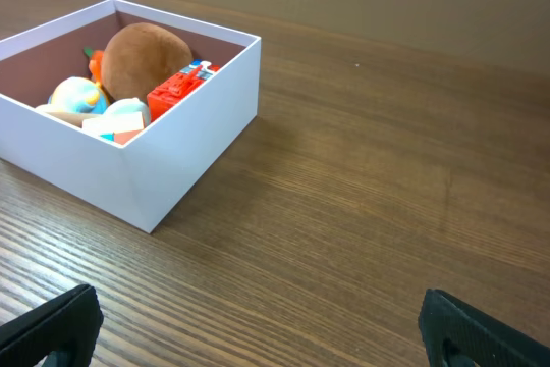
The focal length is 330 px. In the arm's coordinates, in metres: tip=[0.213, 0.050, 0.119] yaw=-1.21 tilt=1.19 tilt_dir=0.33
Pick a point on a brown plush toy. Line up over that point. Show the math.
Brown plush toy: pixel (148, 54)
Where the gripper would land: below the picture
Gap right in the picture ≈ -0.106 m
Gap up in the picture ≈ 0.265 m
Picture right, in the arm's axes = (cos(yaw), sin(yaw)) = (cos(-1.21), sin(-1.21)) = (0.353, -0.936)
Picture up, in the arm's axes = (-sin(yaw), cos(yaw)) = (0.936, 0.353)
Move = gap right × picture right + gap up × picture up = -0.106 × (0.353, -0.936) + 0.265 × (0.936, 0.353) = (0.211, 0.193) m
Target = tip + move = (0.213, 0.050) + (0.211, 0.193) = (0.424, 0.243) m
Length of the move = √(0.211² + 0.193²) = 0.286 m
Already lined up (within 0.02 m)? 0.286 ≥ 0.02, so no
